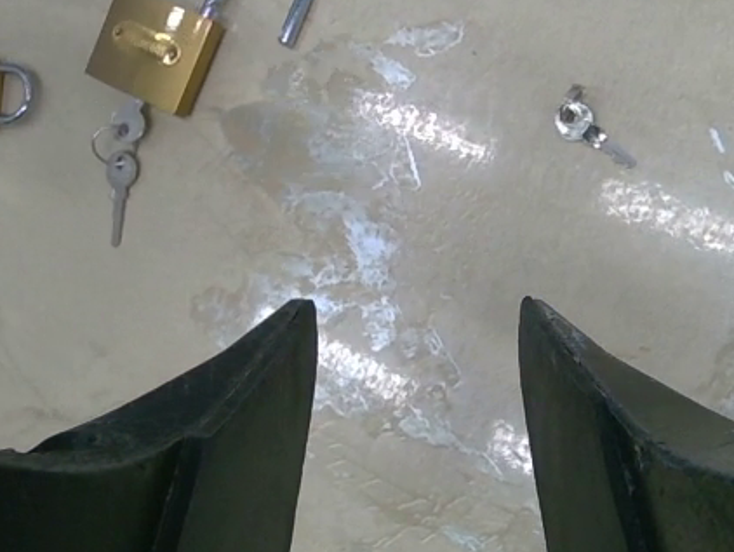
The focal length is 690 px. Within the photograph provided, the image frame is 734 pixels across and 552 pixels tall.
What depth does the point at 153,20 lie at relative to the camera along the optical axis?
0.306 meters

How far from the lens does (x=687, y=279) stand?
0.769 ft

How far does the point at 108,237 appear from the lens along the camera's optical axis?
332 mm

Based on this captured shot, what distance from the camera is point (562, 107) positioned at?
0.250 meters

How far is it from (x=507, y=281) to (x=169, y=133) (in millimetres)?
170

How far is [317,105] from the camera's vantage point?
0.290 metres

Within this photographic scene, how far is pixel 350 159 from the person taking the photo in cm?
28.5

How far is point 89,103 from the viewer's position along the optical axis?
1.107 ft

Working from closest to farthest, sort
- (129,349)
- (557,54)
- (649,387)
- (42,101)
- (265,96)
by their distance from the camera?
(649,387)
(557,54)
(265,96)
(129,349)
(42,101)

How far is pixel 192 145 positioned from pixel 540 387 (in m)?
0.237

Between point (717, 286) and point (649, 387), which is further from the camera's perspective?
point (717, 286)

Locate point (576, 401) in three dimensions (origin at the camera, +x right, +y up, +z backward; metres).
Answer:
(0.029, -0.017, -0.092)

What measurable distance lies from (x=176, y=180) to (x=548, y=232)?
0.558 feet

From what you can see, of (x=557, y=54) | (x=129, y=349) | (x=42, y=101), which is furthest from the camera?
(x=42, y=101)

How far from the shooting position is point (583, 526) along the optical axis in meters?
0.089

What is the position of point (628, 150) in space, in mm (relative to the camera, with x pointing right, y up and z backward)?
(96, 46, -242)

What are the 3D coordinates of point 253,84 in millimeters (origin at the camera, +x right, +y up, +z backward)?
(-50, 85, -303)

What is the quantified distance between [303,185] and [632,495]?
0.782ft

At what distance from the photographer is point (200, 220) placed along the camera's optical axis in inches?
12.30

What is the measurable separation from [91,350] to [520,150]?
221mm

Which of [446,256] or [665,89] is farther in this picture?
[446,256]

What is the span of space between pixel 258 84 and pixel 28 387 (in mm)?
188

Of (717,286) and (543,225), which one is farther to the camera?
(543,225)
